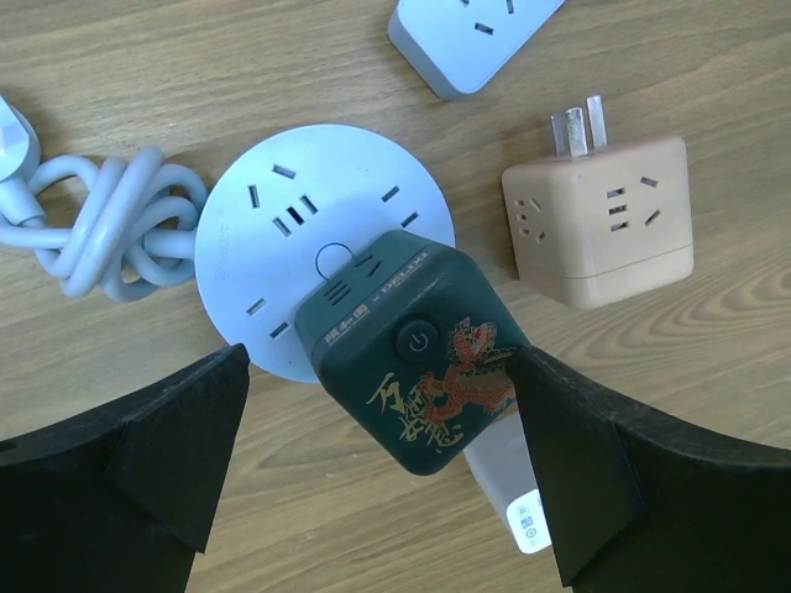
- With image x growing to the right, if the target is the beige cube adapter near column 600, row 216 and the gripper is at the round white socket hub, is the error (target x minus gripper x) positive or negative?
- positive
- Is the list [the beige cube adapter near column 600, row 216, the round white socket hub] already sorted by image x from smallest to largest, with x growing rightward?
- no
